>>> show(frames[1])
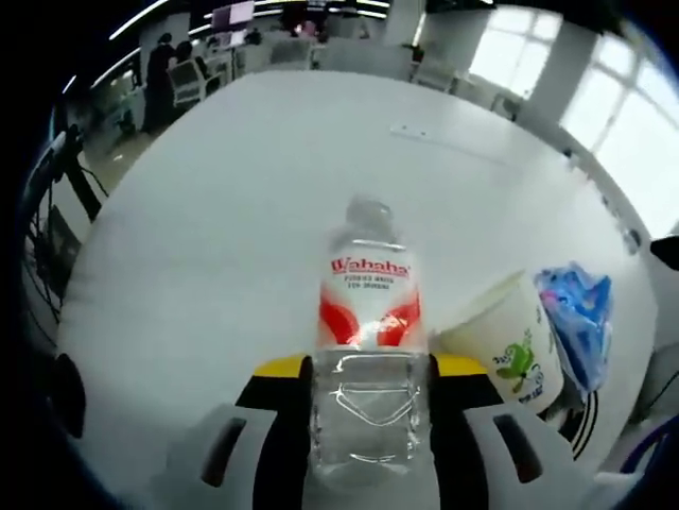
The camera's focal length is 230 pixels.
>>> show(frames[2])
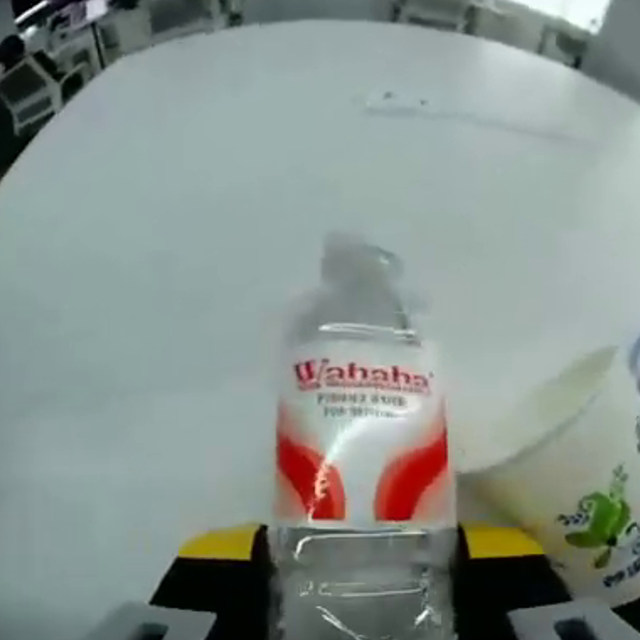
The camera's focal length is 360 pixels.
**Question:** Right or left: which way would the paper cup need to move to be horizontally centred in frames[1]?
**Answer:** Left.

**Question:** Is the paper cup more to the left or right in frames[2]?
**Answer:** Right.

